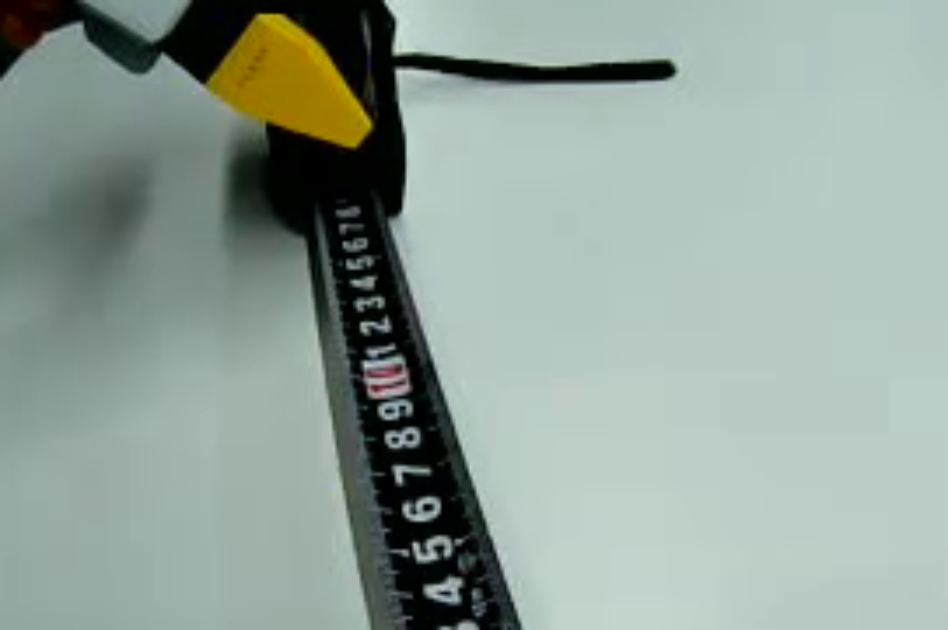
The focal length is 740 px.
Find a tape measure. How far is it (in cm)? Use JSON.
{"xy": [446, 628], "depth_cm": 12.6}
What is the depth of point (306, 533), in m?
0.16
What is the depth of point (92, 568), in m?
0.15
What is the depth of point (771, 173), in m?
0.27
